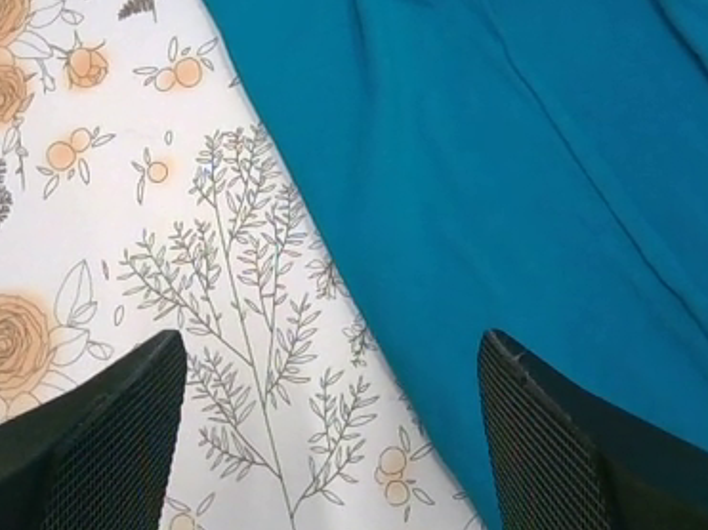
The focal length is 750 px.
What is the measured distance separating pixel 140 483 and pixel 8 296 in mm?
198

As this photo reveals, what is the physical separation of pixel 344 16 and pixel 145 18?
0.08 meters

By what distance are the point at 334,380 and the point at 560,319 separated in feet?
0.26

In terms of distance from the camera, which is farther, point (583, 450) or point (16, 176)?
point (16, 176)

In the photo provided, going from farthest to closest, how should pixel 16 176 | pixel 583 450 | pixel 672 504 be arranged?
pixel 16 176
pixel 583 450
pixel 672 504

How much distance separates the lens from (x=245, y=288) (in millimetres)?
276

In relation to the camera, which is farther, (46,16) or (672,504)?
(46,16)

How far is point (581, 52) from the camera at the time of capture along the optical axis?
0.901 ft

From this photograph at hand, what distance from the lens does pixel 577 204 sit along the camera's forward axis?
0.27 metres

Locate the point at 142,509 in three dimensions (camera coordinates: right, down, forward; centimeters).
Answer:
(-3.3, 3.9, 11.8)

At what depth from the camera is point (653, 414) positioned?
0.24 metres

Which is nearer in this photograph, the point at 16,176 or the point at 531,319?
the point at 531,319

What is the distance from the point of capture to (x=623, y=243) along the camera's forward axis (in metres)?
0.26

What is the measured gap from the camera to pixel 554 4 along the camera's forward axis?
0.28 m

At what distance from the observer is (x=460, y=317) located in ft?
0.86

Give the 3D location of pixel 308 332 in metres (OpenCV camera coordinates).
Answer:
(-0.017, 0.024, 0.269)

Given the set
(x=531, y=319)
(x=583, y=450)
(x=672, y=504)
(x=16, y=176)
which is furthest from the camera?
(x=16, y=176)

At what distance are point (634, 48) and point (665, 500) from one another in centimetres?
23.8

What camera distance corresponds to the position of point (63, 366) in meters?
0.28

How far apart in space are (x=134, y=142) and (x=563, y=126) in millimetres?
164

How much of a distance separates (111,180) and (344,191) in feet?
0.31

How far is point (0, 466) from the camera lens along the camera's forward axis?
81mm

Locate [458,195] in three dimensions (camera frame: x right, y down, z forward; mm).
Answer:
(37, -25, 270)
